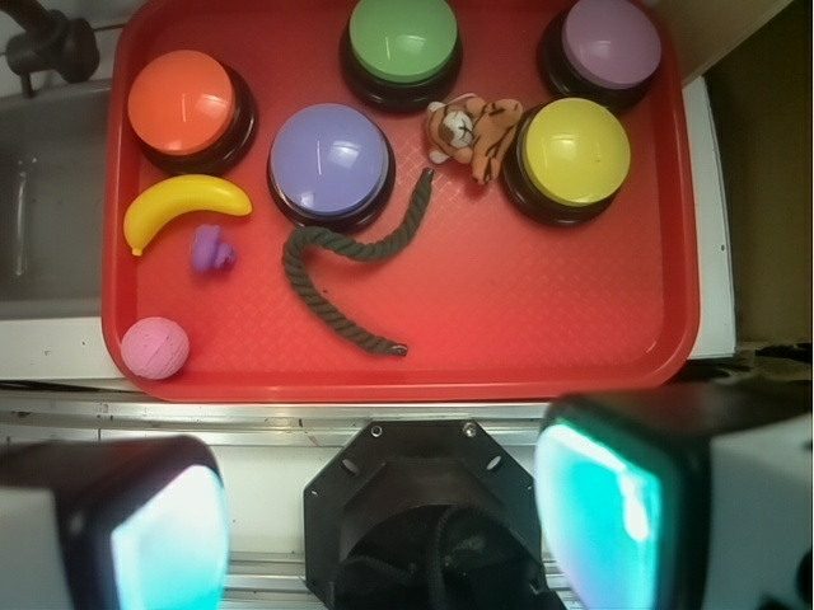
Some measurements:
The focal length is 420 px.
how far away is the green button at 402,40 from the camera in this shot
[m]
Roughly 0.267m

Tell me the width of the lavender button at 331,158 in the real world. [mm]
Roughly 76mm

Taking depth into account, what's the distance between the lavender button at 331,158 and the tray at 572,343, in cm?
Roughly 20.7cm

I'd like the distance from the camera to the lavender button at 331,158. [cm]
Roughly 25.9cm

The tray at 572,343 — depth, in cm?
Roughly 29.4cm

